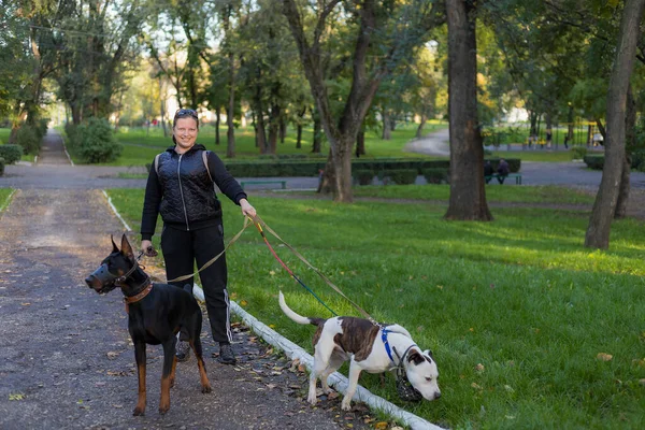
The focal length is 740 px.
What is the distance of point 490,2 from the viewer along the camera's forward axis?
720 inches

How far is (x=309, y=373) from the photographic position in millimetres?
6125

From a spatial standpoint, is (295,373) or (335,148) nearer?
(295,373)

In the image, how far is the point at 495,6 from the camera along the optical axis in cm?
1834

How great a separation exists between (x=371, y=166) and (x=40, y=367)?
1478 inches

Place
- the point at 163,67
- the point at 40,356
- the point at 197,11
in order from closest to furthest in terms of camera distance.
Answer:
the point at 40,356 < the point at 197,11 < the point at 163,67

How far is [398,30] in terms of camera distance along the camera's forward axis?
2331cm

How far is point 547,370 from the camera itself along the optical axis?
5.69 m

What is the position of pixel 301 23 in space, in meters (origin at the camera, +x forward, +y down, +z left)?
(26.30, -6.86, 0.75)

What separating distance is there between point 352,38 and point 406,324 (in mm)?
25066

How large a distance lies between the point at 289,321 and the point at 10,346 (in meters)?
2.71

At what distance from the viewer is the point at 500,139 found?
68.4 ft

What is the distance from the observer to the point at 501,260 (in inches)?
505

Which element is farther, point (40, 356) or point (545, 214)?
point (545, 214)

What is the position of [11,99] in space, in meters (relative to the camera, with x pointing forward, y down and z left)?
(23.22, -3.65, 9.83)

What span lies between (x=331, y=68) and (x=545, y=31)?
1913 cm

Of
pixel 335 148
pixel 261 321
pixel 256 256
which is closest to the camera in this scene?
pixel 261 321

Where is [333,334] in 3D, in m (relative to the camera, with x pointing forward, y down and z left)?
(5.25, 0.86, -0.08)

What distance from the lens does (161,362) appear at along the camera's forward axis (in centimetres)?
646

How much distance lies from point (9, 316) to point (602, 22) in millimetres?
15707

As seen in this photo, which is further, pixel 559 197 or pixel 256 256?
pixel 559 197

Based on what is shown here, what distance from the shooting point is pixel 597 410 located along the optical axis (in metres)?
4.93

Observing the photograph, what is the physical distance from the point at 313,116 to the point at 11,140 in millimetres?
23572
